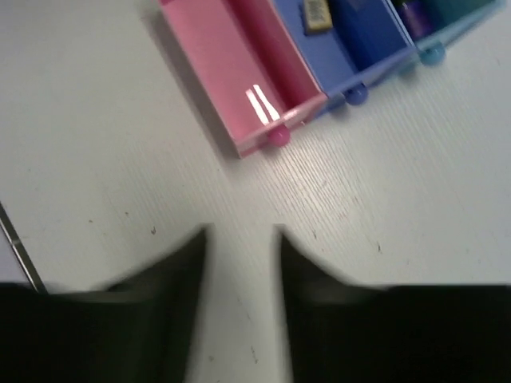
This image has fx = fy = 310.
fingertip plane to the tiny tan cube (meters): 0.225
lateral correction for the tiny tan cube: right
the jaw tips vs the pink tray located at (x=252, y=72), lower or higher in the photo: lower
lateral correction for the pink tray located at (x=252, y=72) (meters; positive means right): +0.002
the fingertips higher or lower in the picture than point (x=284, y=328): higher
